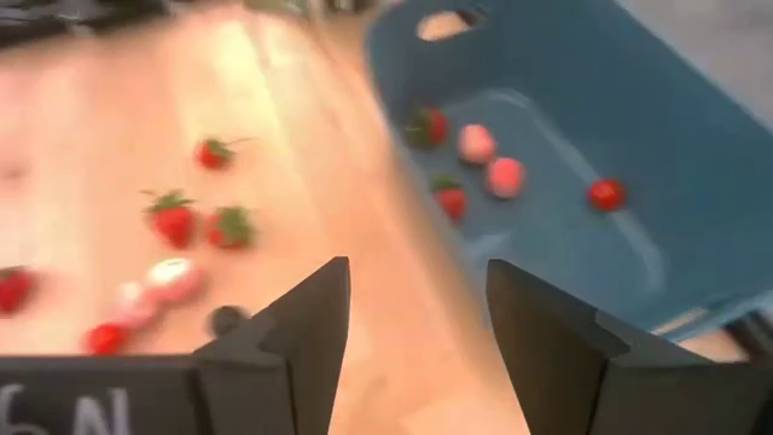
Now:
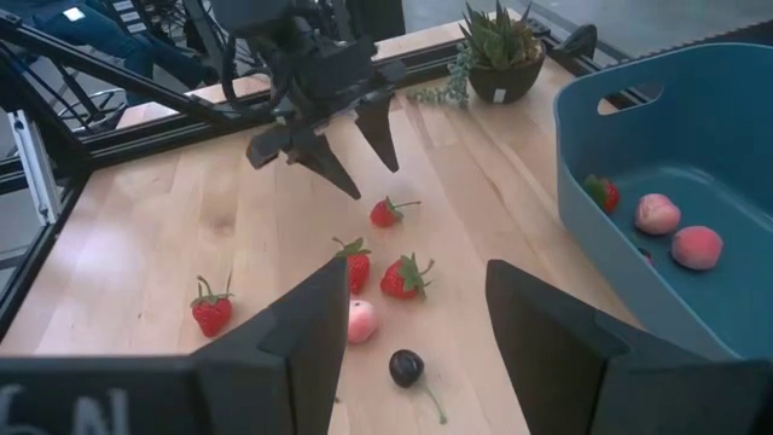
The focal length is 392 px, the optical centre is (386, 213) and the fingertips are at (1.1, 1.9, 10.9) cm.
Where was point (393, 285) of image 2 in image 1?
[216, 238]
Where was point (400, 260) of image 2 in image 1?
[223, 211]
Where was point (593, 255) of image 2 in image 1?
[413, 190]
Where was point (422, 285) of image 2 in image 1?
[250, 234]
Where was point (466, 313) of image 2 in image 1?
[296, 255]
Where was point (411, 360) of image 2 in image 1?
[231, 315]
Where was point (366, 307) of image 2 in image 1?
[186, 265]
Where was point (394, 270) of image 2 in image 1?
[218, 221]
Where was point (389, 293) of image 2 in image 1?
[216, 244]
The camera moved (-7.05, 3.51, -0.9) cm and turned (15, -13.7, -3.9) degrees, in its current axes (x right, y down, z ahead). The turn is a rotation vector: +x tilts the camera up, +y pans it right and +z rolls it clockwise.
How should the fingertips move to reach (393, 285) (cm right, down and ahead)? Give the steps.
In image 1: (216, 238)
Lens distortion: small
With the camera's turn undone = (216, 238) rotated by (-15, 13.7, 3.9) degrees = (309, 331)
Shift in x = 309 - 393 = -84 px
Pixels from centre = 309 - 386 = -77 px
Depth = (focal length × move right - pixels from centre × move ahead) / shift = (392 × (-7.05) - (-77) × (-0.9)) / (-84) = (-2763.6 - 69.3) / (-84) = -2832.9 / (-84) = 33.7 cm
Right of the camera = (x - centre x) × depth / focal length = (393 - 386) × 33.7 / 392 = 0.6 cm
Down from the camera = (y - centre y) × depth / focal length = (285 - 213) × 33.7 / 392 = 6.2 cm
Offset = (right, down, depth) - fingertips = (0.6, 6.2, 33.7) - (1.1, 1.9, 10.9) = (-0.5, 4.3, 22.8) cm
If I closed now, would that point be between the fingertips? no
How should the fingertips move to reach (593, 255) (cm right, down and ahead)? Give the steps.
In image 1: (413, 190)
Lens distortion: small
With the camera's turn undone = (413, 190) rotated by (-15, 13.7, 3.9) degrees = (511, 301)
Shift in x = 511 - 593 = -82 px
Pixels from centre = 511 - 386 = 125 px
Depth = (focal length × move right - pixels from centre × move ahead) / shift = (392 × (-7.05) - 125 × (-0.9)) / (-82) = (-2763.6 - (-112.5)) / (-82) = -2651.1 / (-82) = 32.3 cm
Right of the camera = (x - centre x) × depth / focal length = (593 - 386) × 32.3 / 392 = 17.1 cm
Down from the camera = (y - centre y) × depth / focal length = (255 - 213) × 32.3 / 392 = 3.5 cm
Offset = (right, down, depth) - fingertips = (17.1, 3.5, 32.3) - (1.1, 1.9, 10.9) = (16.0, 1.6, 21.4) cm
If I closed now, would that point be between the fingertips? no
